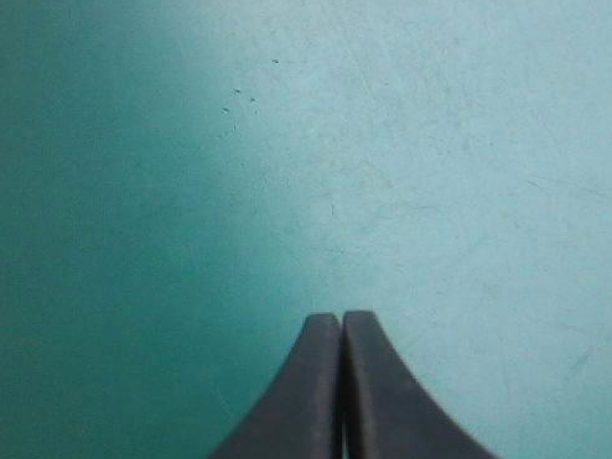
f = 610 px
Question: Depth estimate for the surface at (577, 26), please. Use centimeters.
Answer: 34.7

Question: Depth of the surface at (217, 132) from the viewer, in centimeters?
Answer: 34.8

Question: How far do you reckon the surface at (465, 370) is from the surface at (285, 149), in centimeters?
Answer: 15.3

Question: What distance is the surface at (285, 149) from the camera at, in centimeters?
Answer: 34.4

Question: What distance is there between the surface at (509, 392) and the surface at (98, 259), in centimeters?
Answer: 22.6

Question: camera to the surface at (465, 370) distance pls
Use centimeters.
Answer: 31.5

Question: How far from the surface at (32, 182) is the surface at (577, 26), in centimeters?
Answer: 32.3

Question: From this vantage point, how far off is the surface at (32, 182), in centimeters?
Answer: 34.9

